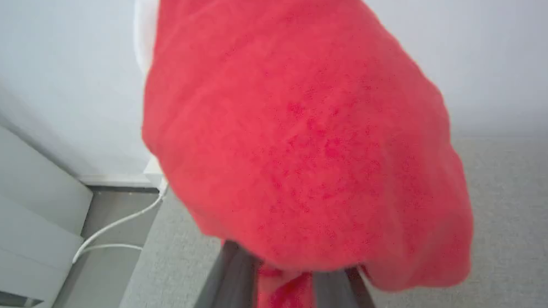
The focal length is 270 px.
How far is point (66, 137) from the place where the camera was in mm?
642

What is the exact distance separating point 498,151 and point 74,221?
39.86 inches

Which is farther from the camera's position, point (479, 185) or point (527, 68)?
point (527, 68)

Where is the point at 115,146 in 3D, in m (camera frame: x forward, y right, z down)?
(0.640, -0.362, -0.018)

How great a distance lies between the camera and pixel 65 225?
761mm

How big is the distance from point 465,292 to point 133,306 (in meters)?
0.316

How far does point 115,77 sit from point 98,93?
6.6cm

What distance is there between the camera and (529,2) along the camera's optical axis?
27.6 centimetres

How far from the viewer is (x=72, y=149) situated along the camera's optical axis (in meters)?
0.682

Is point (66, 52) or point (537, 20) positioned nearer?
point (537, 20)

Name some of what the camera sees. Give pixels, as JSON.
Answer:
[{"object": "garment", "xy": [295, 130]}]

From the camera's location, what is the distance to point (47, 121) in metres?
0.603

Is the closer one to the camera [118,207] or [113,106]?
[113,106]

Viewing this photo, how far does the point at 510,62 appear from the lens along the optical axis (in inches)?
13.06

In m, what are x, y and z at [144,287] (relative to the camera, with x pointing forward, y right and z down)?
(0.287, -0.137, 0.142)

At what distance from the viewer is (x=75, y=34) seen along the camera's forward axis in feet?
1.374

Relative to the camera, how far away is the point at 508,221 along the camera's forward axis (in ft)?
0.780

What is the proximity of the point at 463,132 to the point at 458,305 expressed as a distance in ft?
1.090
